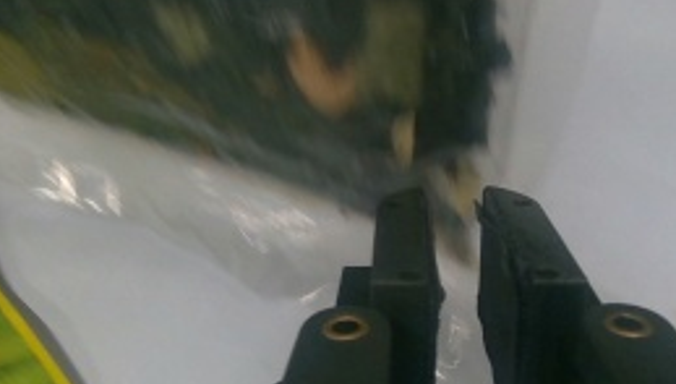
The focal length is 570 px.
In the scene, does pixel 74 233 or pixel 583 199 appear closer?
pixel 583 199

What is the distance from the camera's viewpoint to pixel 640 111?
6.34 inches

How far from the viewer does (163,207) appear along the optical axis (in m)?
0.178

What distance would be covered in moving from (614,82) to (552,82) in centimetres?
1.9

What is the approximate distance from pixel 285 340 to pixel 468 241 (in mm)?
51

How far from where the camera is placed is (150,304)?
158 millimetres

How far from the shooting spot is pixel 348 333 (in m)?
0.066

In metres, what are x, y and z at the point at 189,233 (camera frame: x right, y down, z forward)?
(-0.042, 0.012, 0.170)

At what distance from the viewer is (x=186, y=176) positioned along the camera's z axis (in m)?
0.181

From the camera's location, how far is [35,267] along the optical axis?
0.577 feet

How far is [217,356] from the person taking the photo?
143mm

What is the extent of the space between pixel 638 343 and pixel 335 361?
0.112ft

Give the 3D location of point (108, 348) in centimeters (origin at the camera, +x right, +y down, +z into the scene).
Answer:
(-5.8, 4.0, 15.2)

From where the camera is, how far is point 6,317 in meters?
0.157

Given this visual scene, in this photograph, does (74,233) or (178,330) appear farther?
(74,233)

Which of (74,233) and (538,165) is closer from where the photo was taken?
(538,165)

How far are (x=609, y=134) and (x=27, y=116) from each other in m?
0.207

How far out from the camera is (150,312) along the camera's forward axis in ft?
0.513

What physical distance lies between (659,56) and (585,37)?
0.082 feet

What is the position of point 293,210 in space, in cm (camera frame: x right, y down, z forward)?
(-1.2, 0.5, 16.3)

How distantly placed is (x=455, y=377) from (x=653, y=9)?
151mm
